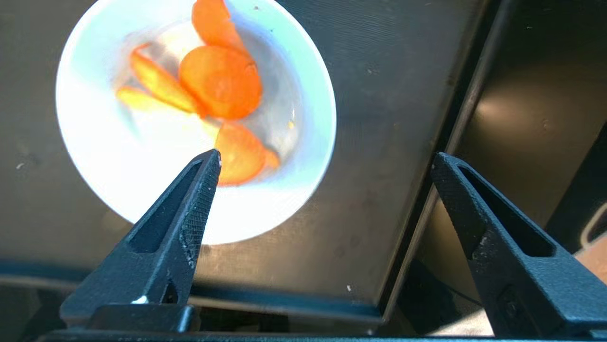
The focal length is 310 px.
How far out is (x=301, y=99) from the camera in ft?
0.585

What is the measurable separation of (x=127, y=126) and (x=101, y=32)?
0.050m

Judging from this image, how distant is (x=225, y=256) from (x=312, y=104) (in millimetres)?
124

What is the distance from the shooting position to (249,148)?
0.582ft

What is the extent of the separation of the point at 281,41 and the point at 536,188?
214 mm

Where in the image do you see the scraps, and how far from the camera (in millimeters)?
[218,90], 169 millimeters

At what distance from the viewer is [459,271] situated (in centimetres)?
24.4

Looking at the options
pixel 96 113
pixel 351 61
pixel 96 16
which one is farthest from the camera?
pixel 351 61

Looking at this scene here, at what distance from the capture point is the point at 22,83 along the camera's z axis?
0.565 feet

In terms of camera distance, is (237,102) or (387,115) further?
(387,115)

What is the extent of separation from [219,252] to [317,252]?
70 mm

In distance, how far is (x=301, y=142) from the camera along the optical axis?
0.599ft

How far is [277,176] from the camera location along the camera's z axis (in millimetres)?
185

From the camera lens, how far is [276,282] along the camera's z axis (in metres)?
0.228

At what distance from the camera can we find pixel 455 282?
0.249m

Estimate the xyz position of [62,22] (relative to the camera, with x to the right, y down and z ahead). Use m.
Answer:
(-0.132, -0.082, 0.164)

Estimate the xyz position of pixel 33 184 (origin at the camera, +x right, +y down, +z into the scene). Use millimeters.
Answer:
(-173, 8, 191)

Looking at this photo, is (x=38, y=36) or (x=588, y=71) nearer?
(x=38, y=36)
